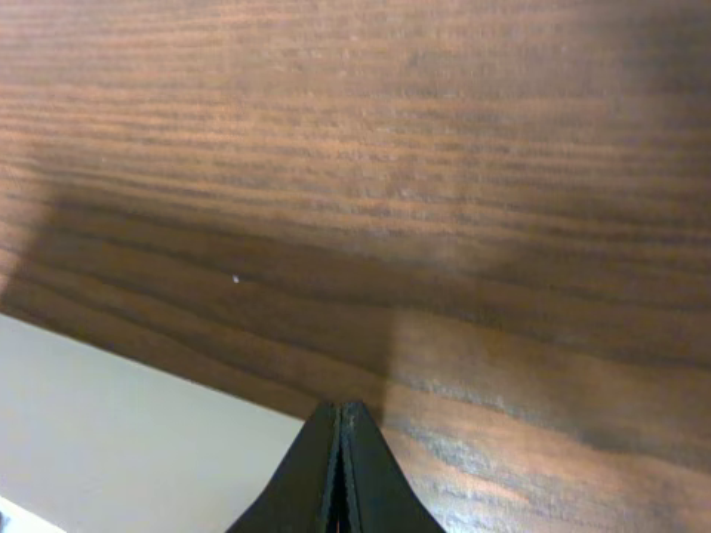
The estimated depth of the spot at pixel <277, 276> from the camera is 17.6 cm.
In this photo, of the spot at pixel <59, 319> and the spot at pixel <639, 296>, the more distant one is the spot at pixel <59, 319>.
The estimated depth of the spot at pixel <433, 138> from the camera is 16.9 cm.
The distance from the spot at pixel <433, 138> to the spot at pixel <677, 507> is 13.1 cm.
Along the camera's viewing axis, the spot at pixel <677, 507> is 13.5 cm out.
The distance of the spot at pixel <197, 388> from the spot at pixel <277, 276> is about 5.0 cm.
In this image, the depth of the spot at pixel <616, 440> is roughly 14.1 cm.
